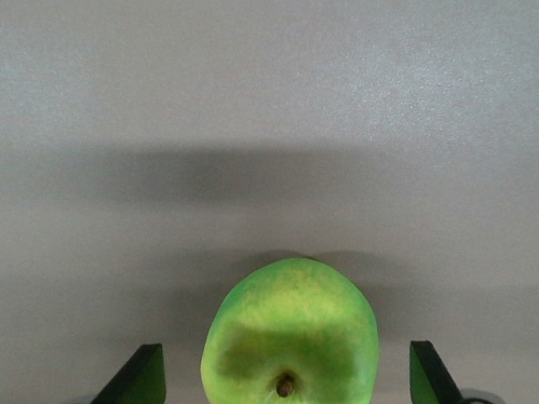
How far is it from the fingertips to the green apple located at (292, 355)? 3 millimetres
